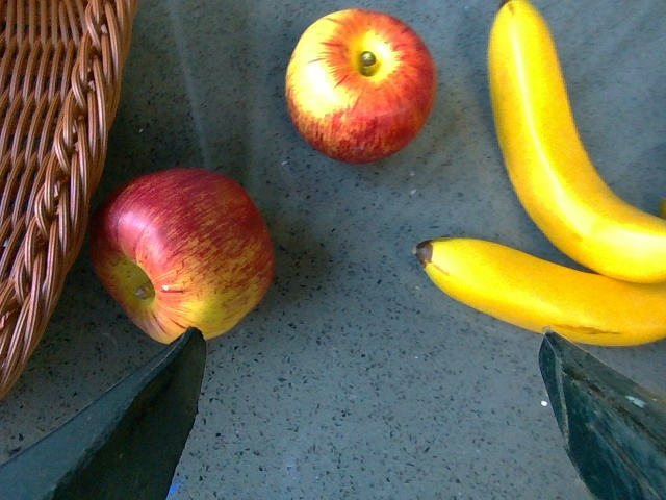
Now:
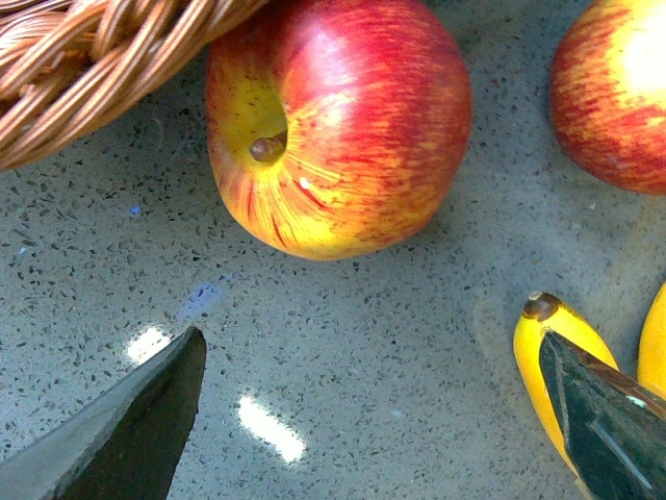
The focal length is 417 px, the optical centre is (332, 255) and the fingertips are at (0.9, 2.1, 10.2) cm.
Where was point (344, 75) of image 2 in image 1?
[140, 225]
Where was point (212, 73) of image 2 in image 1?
[100, 277]
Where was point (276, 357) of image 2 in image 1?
[290, 429]
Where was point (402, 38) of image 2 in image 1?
[158, 191]
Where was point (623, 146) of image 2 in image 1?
[348, 139]
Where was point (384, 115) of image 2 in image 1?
[170, 226]
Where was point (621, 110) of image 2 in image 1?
[328, 126]
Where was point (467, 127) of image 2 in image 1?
[241, 198]
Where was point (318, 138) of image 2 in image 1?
[151, 261]
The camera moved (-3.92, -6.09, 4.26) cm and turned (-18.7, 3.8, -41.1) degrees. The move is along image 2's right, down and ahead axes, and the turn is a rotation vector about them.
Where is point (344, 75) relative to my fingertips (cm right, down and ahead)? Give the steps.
In image 1: (140, 225)
Lens distortion: small
Without the rotation = (140, 225) rotated by (18.7, -3.8, 41.1) degrees = (210, -69)
Parallax in y = -69 - 75 = -144 px
Pixels from centre = -69 - 255 = -324 px
Depth = (focal length · move down - pixels from centre · move ahead) / parallax = (417 · (-6.09) - (-324) · 4.26) / (-144) = (-2539.53 - (-1380.24)) / (-144) = -1159.29 / (-144) = 8.1 cm
Right of the camera = (x - centre x) · depth / focal length = (344 - 332) · 8.1 / 417 = 0.2 cm
Down from the camera = (y - centre y) · depth / focal length = (75 - 255) · 8.1 / 417 = -3.5 cm
Offset = (right, down, depth) - fingertips = (0.2, -3.5, 8.1) - (0.9, 2.1, 10.2) = (-0.7, -5.6, -2.1) cm
Between the fingers? no
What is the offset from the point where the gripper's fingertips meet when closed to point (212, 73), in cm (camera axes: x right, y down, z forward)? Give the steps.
In image 1: (100, 277)
Lens distortion: small
Without the rotation = (100, 277) rotated by (18.7, -3.8, 41.1) degrees = (138, -49)
Parallax in y = -49 - 73 = -122 px
Pixels from centre = -49 - 255 = -304 px
Depth = (focal length · move down - pixels from centre · move ahead) / parallax = (417 · (-6.09) - (-304) · 4.26) / (-122) = (-2539.53 - (-1295.04)) / (-122) = -1244.49 / (-122) = 10.2 cm
Right of the camera = (x - centre x) · depth / focal length = (212 - 332) · 10.2 / 417 = -2.9 cm
Down from the camera = (y - centre y) · depth / focal length = (73 - 255) · 10.2 / 417 = -4.5 cm
Offset = (right, down, depth) - fingertips = (-2.9, -4.5, 10.2) - (0.9, 2.1, 10.2) = (-3.8, -6.6, 0.0) cm
Between the fingers? no
